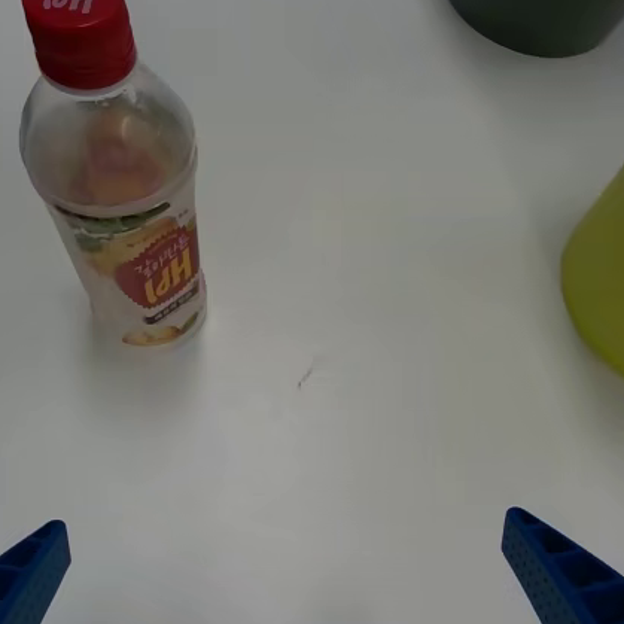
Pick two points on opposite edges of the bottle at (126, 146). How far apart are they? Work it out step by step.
Actual size ≈ 6.4 cm
Endpoints: (36, 189), (191, 116)
Apparent size = √((191 - 36)² + (189 - 116)²) = 171 px
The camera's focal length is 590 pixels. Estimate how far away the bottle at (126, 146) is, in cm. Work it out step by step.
Depth = focal length · actual size / apparent size = 590 · 6.4 / 171 = 22.1 cm
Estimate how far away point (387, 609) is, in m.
0.310
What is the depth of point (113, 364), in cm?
34.2
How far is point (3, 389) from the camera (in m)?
0.329
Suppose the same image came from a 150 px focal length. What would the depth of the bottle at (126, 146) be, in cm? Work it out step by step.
Depth = focal length · actual size / apparent size = 150 · 6.4 / 171 = 5.6 cm
